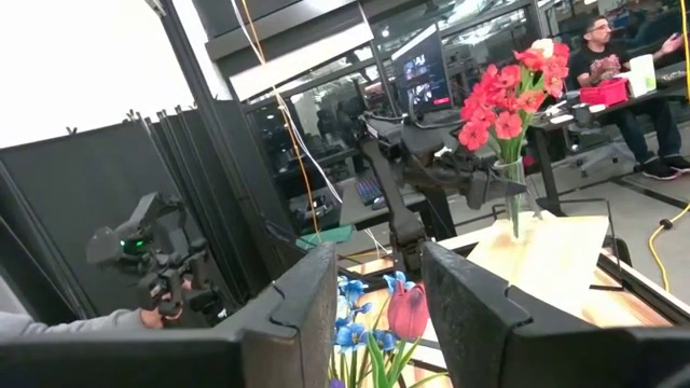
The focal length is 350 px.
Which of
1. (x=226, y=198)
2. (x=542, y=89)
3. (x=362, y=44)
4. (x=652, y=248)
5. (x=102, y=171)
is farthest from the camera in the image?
(x=362, y=44)

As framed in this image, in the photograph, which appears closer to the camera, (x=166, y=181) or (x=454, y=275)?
(x=454, y=275)

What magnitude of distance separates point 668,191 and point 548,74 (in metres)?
2.679

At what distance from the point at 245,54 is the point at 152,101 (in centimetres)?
109.5

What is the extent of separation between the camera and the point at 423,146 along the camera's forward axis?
0.559 meters

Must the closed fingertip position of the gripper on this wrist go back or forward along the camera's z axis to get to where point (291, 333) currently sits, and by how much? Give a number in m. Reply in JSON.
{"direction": "back", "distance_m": 0.053}

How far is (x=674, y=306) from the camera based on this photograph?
536 mm

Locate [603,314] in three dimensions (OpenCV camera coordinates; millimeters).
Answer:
(431, 207, 591)

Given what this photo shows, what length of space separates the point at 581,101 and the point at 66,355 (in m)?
2.646

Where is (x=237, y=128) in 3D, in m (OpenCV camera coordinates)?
(-1.119, -0.638, 3.412)

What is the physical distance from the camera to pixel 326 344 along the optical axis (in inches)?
3.35

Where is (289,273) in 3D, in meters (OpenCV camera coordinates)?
(-0.014, 0.018, 0.081)

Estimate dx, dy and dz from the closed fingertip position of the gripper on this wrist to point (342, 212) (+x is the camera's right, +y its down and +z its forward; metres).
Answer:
(-0.052, 0.065, 1.410)

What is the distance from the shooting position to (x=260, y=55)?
345.9 cm

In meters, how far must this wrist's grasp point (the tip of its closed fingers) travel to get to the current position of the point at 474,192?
0.488

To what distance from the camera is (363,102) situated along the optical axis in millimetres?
3592

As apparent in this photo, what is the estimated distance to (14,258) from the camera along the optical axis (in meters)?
1.948

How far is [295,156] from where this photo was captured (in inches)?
144.89

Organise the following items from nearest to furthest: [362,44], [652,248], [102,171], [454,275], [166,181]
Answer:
[454,275] → [652,248] → [102,171] → [166,181] → [362,44]

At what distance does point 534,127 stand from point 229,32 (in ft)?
9.545

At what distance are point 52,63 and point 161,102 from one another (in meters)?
0.709

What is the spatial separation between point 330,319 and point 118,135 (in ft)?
9.389

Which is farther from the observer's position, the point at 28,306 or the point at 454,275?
the point at 28,306

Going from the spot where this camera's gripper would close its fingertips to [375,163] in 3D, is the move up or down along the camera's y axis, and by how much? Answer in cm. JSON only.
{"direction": "up", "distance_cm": 9.4}

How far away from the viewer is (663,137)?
101.85 inches

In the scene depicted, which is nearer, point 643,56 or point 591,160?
point 643,56

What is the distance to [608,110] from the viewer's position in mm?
2030
